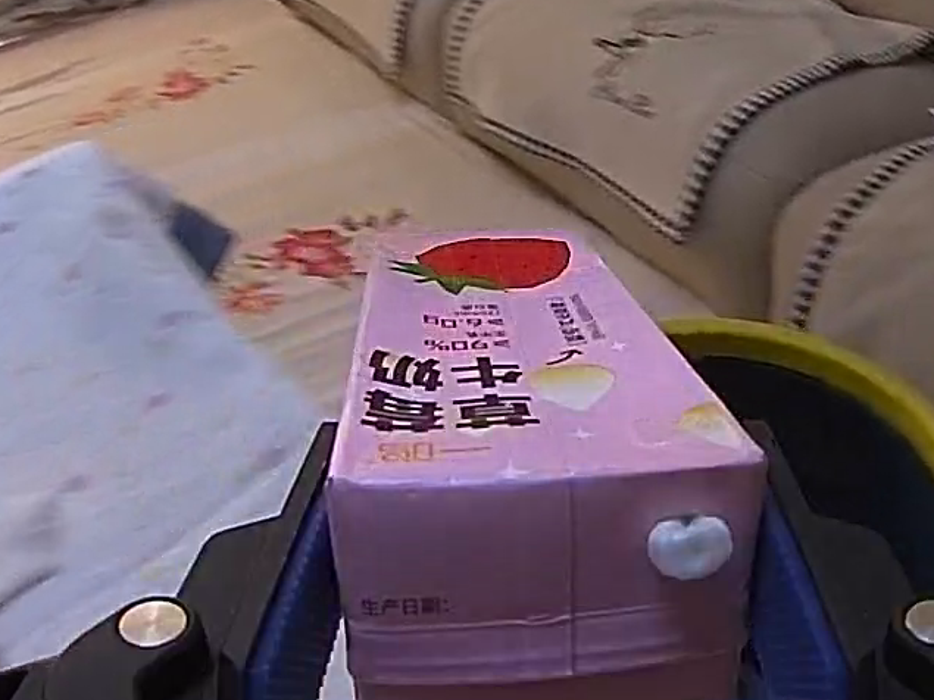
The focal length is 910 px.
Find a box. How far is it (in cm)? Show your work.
Position in the image: (543, 500)
Edge pixels: (328, 484), (764, 484)
Apparent size = 764 - 328 = 436 px
Real size ≈ 4.7 cm
Depth = focal length * real size / apparent size = 910 * 4.7 / 436 = 9.8 cm
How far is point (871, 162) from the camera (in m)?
1.026
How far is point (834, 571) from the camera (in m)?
0.084
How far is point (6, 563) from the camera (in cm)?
27.0
